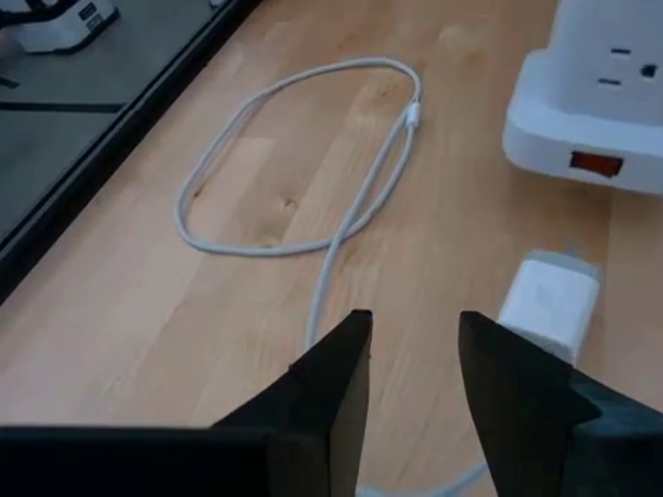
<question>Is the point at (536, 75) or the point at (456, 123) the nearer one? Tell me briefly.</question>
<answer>the point at (536, 75)</answer>
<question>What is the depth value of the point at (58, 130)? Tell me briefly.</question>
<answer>85.9in or so.</answer>
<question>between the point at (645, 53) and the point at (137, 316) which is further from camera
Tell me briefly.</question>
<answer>My answer is the point at (137, 316).</answer>
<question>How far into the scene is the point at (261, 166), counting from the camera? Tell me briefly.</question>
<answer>Its depth is about 12.4in.</answer>
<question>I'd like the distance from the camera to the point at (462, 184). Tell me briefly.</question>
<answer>Around 10.1in.</answer>
